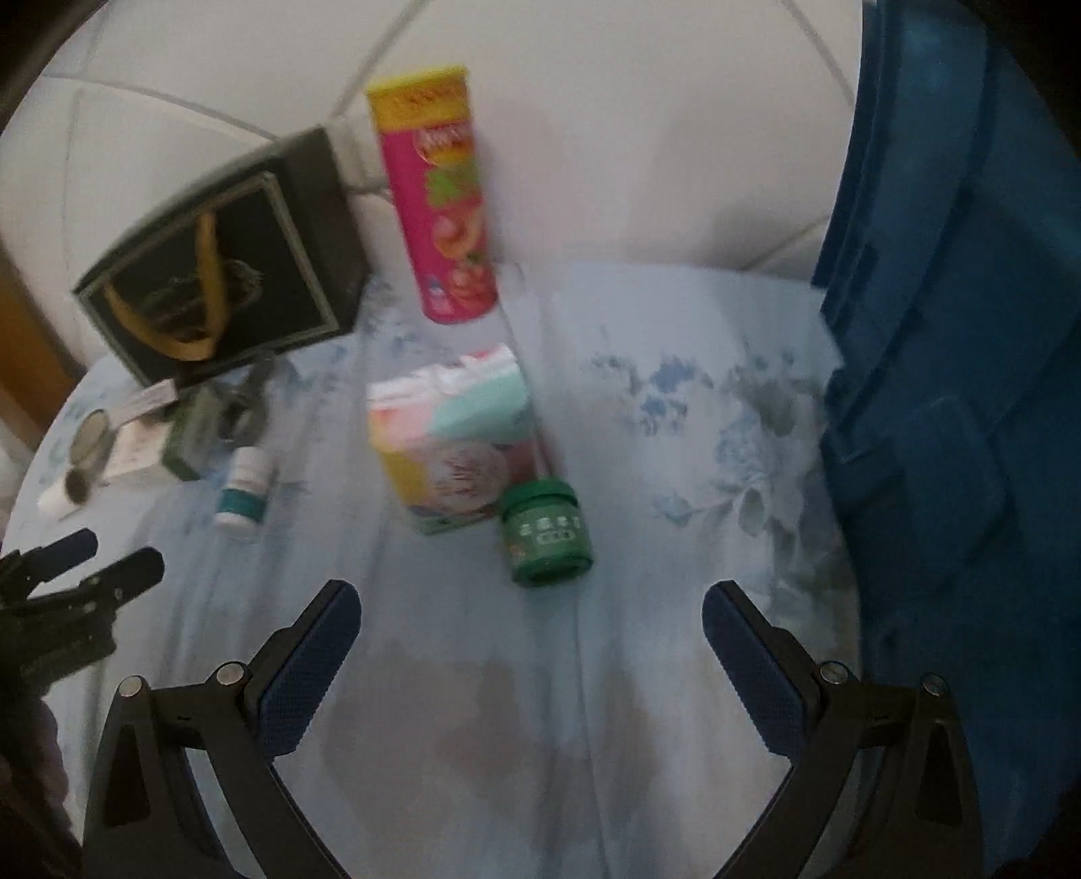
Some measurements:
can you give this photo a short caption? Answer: gripper facing assorted packages and containers
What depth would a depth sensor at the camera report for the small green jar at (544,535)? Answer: Approximately 19.1 cm
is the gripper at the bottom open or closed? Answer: open, with nothing held
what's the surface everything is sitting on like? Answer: it's a pale blue cloth-like cover with a blue floral pattern, up against a white wall.
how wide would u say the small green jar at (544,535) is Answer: Approximately 4.0 cm
